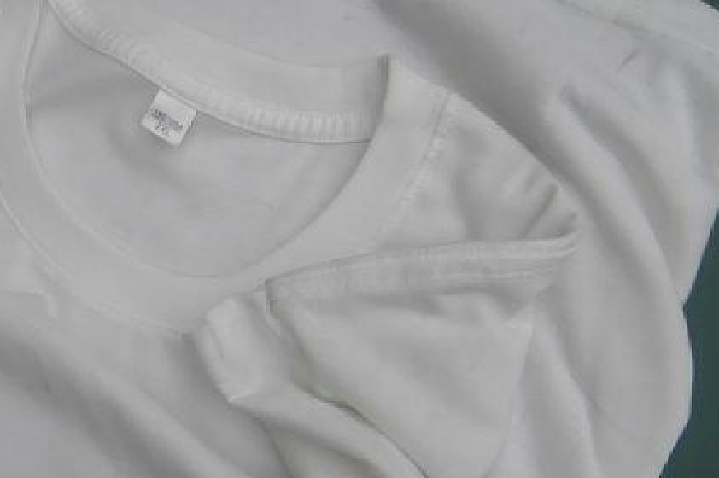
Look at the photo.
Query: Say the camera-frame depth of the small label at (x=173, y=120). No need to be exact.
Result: about 31 cm
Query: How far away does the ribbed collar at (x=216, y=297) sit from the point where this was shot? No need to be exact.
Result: about 31 cm
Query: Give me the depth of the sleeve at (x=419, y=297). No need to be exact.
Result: about 28 cm
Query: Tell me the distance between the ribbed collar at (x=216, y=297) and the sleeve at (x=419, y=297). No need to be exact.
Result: about 8 cm
